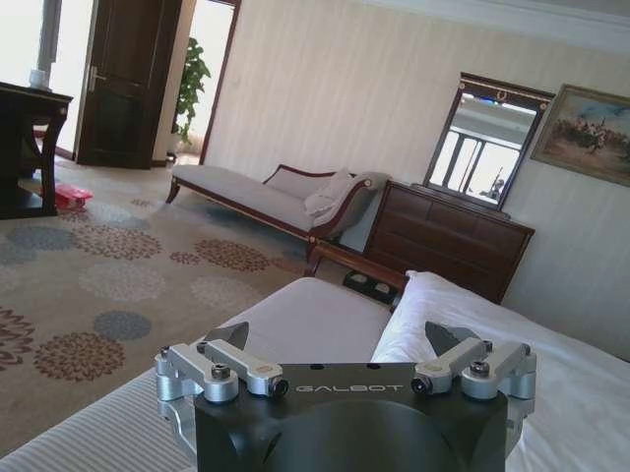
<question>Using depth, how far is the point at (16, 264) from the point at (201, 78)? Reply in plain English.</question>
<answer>The real-world distance between the point at (16, 264) and the point at (201, 78) is approximately 11.6ft.</answer>
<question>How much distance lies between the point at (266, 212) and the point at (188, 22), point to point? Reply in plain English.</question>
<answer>A string stretched from the point at (266, 212) to the point at (188, 22) would measure 9.2ft.</answer>
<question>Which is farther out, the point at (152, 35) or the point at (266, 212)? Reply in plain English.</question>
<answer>Depth comparison of the point at (152, 35) and the point at (266, 212): the farther is the point at (152, 35).</answer>
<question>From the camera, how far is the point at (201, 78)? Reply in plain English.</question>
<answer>The estimated depth of the point at (201, 78) from the camera is 15.6ft.</answer>
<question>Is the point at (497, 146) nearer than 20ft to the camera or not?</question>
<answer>Yes.</answer>
